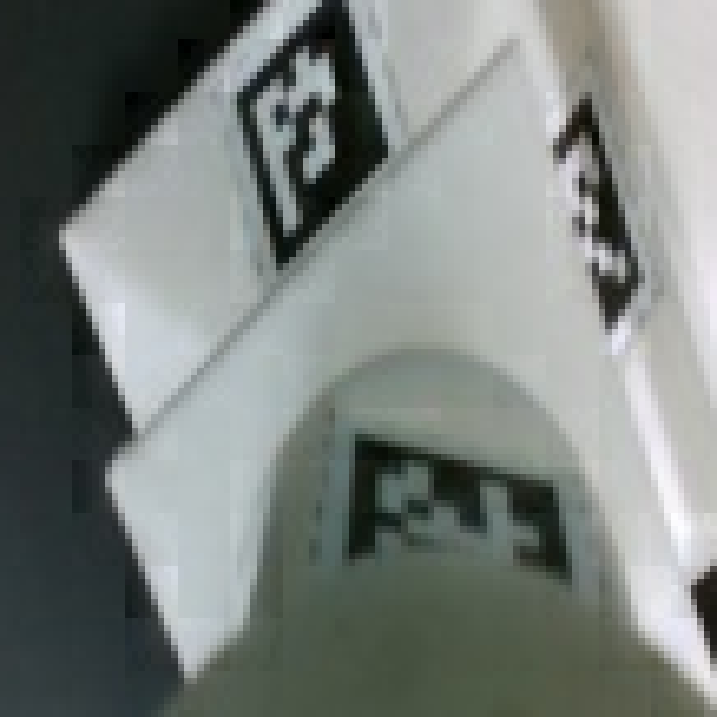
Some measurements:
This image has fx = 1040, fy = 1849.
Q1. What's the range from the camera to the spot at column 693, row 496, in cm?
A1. 17.6 cm

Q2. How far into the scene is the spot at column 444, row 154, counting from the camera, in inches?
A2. 4.7 in

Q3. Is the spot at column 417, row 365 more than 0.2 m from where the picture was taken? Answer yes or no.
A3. no

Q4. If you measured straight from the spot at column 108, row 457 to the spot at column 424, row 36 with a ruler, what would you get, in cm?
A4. 7.4 cm

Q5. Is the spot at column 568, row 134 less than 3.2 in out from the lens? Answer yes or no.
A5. no

